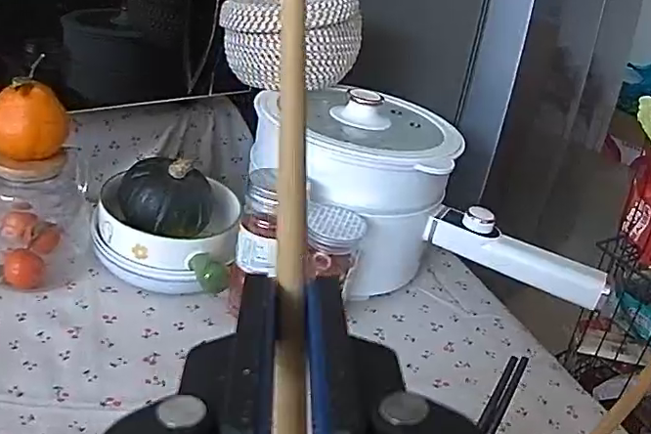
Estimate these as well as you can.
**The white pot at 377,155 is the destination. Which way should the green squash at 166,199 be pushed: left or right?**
right

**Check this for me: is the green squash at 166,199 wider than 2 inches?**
Yes

